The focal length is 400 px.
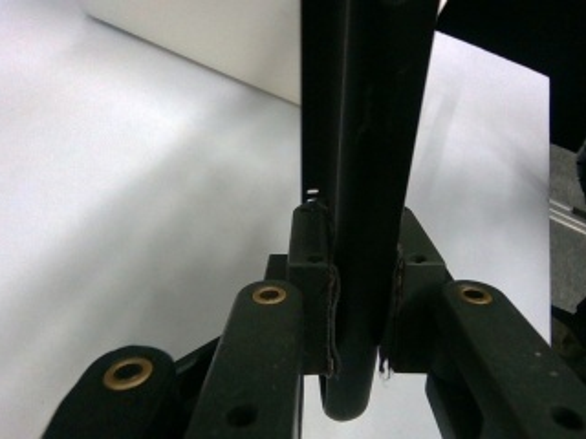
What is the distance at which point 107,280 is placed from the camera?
0.651ft

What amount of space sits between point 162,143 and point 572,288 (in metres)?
1.278

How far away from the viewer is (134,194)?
23.3 cm

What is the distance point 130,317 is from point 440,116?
28.2cm

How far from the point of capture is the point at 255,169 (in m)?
0.260

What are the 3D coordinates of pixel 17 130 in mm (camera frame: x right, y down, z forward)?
(-167, -54, 248)

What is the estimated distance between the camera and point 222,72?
1.017ft

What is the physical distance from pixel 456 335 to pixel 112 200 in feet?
0.691

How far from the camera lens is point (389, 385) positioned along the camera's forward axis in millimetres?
189

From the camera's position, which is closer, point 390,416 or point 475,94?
point 390,416

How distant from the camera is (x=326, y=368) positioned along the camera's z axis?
81mm

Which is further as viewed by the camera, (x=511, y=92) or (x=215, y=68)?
(x=511, y=92)

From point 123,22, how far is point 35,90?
0.296 ft

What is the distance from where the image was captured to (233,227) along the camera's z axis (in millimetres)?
229

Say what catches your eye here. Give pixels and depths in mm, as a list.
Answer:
- case [363,183]: 64 mm

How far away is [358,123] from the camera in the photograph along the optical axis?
0.058 meters

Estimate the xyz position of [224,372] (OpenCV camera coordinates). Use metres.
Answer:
(-0.009, 0.021, 0.054)

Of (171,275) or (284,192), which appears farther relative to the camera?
(284,192)
